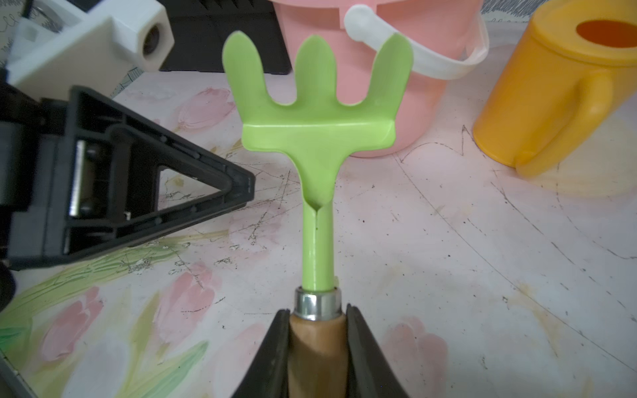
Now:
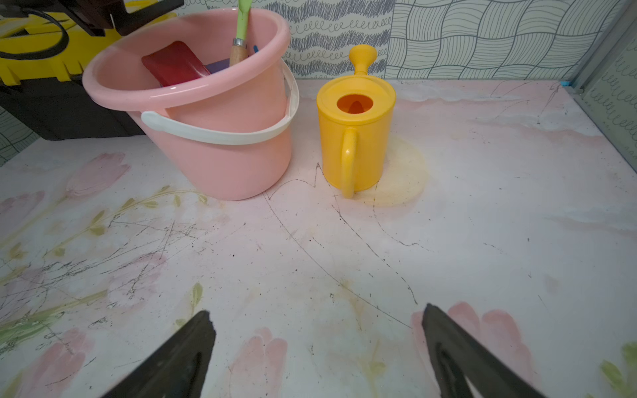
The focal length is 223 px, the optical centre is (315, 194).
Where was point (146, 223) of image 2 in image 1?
[260, 167]
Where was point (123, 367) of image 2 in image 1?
[253, 315]
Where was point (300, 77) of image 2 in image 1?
hidden
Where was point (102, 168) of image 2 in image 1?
[209, 103]
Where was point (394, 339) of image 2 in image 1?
[618, 385]
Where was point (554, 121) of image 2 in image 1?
out of view
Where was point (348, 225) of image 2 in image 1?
[519, 212]
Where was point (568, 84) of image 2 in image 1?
out of view
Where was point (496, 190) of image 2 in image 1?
out of view
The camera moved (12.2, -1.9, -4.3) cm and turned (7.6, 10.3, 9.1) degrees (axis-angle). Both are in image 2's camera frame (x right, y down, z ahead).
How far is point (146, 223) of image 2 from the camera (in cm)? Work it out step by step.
Match in image 1: (260, 167)
Lens distortion: small
With the camera's turn undone = (260, 167) rotated by (-7.6, -10.3, -9.1) degrees = (214, 209)
Shift in x = 214 - 146 = 68 px
Pixels from centre = 214 - 315 = -101 px
Depth = (focal length * move right - pixels from centre * move ahead) / shift = (223 * 12.2 - (-101) * (-4.3)) / 68 = (2720.6 - 434.3) / 68 = 2286.3 / 68 = 33.6 cm
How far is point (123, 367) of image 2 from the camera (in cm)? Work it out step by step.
Match in image 1: (253, 315)
Lens distortion: small, but non-square pixels can throw off triangulation
Estimated depth ≈ 23.0 cm
